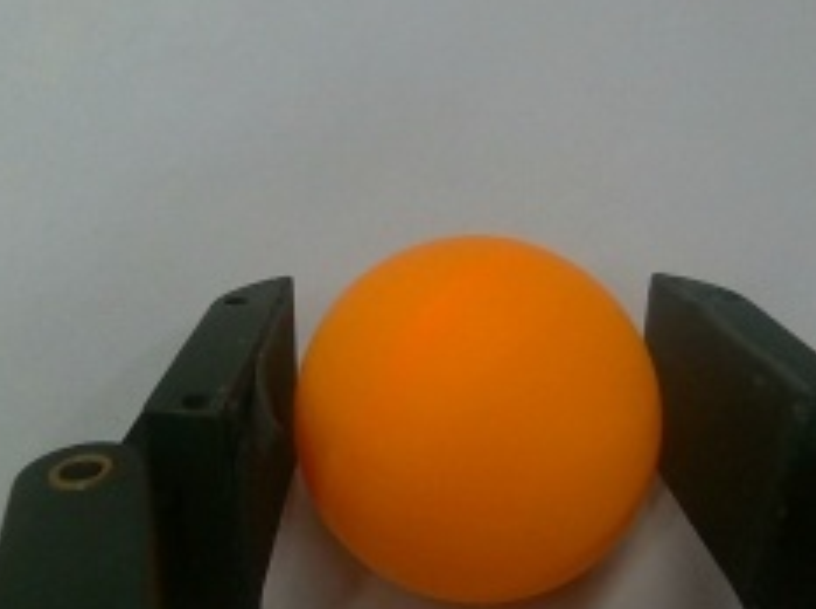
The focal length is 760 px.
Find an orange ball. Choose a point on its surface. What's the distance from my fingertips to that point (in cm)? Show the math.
Where the fingertips would meet: at (457, 379), depth ≈ 11.4 cm
Orange ball: at (478, 418), depth ≈ 7.7 cm
Forward = object depth - fingertip depth = 7.7 - 11.4 = -3.7 cm
Right of the fingertips ≈ -0.1 cm
Down from the fingertips ≈ 0.1 cm
Straight-line distance = √(forward² + right² + down²) = √((-3.7)² + (-0.1)² + 0.1²) = 3.7 cm
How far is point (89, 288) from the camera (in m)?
0.123
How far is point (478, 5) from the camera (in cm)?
15.1
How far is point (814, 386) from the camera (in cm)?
6.8
